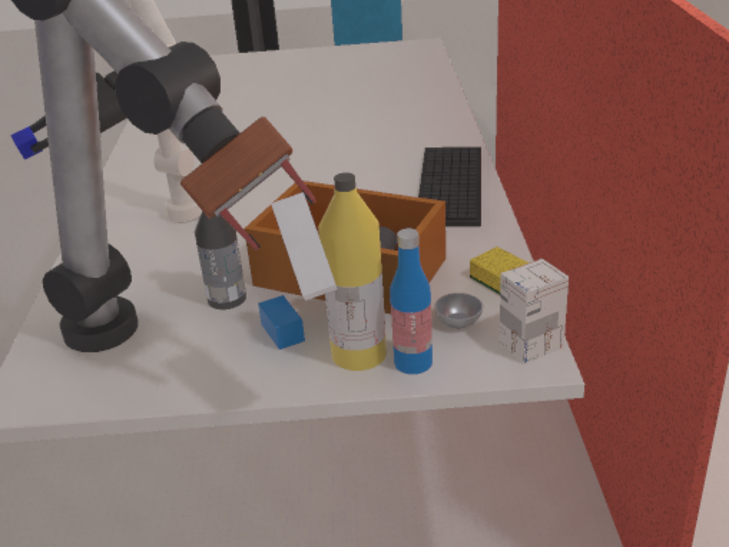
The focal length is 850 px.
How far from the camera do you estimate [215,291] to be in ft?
4.798

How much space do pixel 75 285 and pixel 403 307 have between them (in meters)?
0.517

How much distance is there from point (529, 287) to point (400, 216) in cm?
37.9

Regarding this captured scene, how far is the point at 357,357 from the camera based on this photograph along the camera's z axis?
4.269ft

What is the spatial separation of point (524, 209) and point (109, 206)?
1.243m

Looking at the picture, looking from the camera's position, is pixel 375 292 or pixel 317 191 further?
pixel 317 191

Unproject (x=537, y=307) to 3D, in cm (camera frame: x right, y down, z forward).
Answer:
(25.7, 5.0, 125.9)

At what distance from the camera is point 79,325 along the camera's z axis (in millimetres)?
1406

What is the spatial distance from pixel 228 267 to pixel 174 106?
40.9cm

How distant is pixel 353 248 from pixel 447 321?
0.831ft

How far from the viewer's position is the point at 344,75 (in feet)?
8.144

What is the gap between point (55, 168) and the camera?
4.027 ft

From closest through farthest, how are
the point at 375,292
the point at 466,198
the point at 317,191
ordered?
1. the point at 375,292
2. the point at 317,191
3. the point at 466,198

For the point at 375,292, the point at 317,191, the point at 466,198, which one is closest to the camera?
the point at 375,292

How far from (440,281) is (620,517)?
695 mm

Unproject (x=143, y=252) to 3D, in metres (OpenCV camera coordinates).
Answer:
(-0.435, -0.041, 1.669)

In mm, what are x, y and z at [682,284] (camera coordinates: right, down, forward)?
(500, 17, 1336)

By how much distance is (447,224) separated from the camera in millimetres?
1674

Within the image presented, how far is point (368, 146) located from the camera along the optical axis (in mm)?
2034

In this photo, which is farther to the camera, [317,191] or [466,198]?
[466,198]

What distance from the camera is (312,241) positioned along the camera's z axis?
107.7cm

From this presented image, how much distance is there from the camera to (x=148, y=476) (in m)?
2.050
